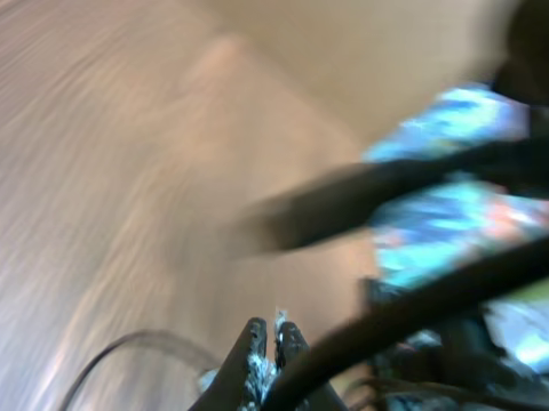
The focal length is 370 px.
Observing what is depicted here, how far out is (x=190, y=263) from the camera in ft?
1.283

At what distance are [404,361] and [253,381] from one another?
452 mm

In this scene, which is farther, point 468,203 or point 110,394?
point 468,203

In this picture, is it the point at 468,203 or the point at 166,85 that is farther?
the point at 468,203

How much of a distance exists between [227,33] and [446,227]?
812mm

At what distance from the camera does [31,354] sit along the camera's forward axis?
0.262m

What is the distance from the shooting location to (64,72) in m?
0.409

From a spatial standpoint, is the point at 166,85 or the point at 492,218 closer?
the point at 166,85

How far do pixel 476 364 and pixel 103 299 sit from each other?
1.217ft

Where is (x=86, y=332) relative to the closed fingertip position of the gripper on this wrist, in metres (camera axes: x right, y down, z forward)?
(-0.148, 0.067, 0.197)

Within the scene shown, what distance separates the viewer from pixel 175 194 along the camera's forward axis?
0.425 metres

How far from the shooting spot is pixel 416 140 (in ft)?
2.893

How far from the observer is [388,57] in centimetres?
73.3

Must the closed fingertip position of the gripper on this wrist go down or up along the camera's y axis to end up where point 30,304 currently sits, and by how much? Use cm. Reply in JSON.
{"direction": "down", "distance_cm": 4.0}

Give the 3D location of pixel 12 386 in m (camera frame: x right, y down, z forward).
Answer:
(-0.175, 0.121, 0.246)

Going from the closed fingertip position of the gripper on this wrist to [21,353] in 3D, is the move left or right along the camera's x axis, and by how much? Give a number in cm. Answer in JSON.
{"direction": "left", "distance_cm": 17.7}

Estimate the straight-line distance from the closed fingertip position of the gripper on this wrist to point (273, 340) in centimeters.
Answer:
33.7

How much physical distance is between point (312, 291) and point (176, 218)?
0.682 feet

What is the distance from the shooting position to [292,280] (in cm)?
48.2

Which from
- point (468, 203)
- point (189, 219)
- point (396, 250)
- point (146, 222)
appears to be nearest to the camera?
point (146, 222)

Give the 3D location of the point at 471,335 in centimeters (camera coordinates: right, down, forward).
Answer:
(21.2, 14.0, 39.6)

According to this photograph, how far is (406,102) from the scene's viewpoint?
2.633ft

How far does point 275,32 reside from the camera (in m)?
0.715

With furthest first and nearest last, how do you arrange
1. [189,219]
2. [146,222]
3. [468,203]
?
1. [468,203]
2. [189,219]
3. [146,222]

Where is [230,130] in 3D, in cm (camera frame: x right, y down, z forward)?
(-6.6, -11.3, 56.1)

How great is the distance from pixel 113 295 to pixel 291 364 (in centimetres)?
29.5

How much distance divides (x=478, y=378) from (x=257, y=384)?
0.403 meters
